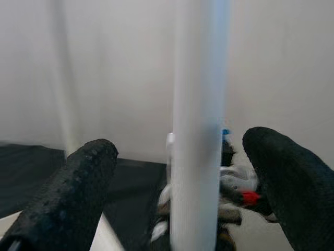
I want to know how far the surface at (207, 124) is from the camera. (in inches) 3.1 in.
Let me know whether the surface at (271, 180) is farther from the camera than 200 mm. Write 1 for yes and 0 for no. 0
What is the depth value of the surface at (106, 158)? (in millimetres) 85 mm.
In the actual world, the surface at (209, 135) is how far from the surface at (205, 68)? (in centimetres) 2.5 cm.
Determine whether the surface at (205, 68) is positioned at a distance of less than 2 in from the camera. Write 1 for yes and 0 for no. 0
